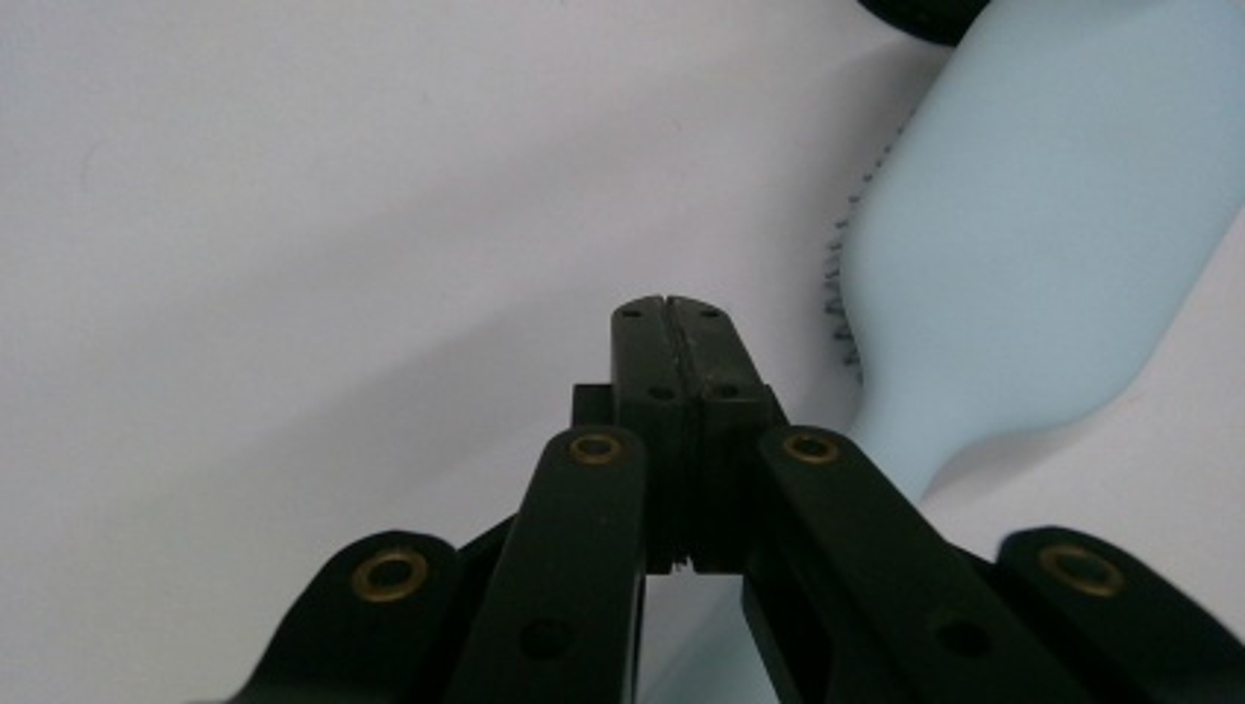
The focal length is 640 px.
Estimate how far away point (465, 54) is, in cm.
18.3
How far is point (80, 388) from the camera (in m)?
0.161
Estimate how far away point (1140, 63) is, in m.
0.136
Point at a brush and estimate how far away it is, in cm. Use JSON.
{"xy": [1029, 250], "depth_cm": 13.4}
